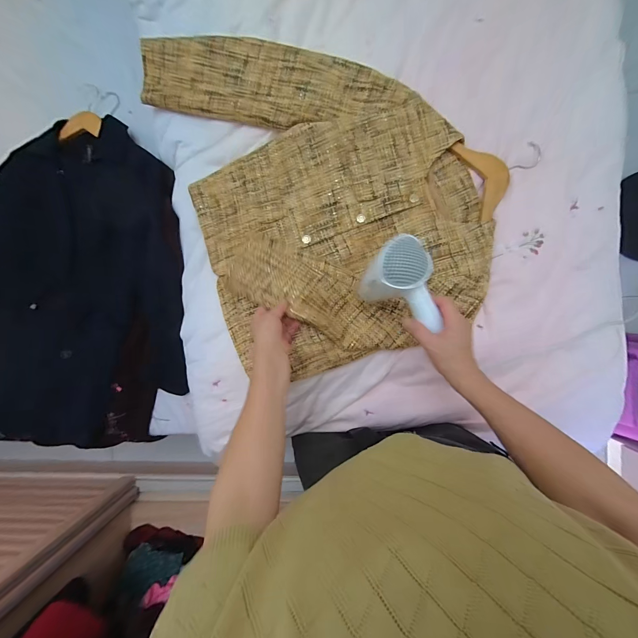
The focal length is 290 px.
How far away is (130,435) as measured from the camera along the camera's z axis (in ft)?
2.350

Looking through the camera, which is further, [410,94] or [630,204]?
[630,204]

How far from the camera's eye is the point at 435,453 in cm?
29.1

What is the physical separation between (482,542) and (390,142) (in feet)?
1.936

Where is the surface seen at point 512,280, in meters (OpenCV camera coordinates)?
(0.370, -0.073, 0.558)

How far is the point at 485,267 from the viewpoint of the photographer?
1.812 feet

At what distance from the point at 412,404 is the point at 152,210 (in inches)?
27.30

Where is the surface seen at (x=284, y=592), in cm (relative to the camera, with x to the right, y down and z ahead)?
(-2.2, 17.1, 18.3)

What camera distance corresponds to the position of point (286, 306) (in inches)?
20.08

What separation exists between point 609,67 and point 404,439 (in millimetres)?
758

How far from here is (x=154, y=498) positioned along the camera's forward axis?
1.200 m

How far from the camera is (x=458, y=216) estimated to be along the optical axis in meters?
0.564

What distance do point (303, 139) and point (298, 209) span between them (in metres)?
0.126

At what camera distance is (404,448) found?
1.008ft

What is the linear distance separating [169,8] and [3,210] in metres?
0.588

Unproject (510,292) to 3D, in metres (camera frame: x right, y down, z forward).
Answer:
(0.368, -0.052, 0.561)

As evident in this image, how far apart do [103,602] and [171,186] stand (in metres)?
1.425

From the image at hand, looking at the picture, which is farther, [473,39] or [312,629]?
[473,39]

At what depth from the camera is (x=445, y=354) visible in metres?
0.391

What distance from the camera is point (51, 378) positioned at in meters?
0.706

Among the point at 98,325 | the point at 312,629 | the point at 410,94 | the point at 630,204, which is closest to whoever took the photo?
the point at 312,629

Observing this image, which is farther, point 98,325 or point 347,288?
point 98,325

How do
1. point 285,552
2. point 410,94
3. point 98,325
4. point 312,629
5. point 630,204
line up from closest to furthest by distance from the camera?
point 312,629 → point 285,552 → point 410,94 → point 98,325 → point 630,204
